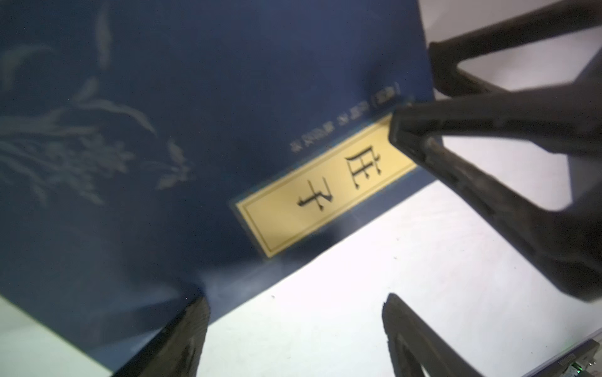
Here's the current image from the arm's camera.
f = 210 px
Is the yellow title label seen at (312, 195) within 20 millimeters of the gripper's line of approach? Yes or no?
No.
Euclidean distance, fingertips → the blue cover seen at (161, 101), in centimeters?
9.3 centimeters.
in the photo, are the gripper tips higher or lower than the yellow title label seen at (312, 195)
Lower.
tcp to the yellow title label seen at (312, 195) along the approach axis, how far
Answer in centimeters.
2.1 centimeters.
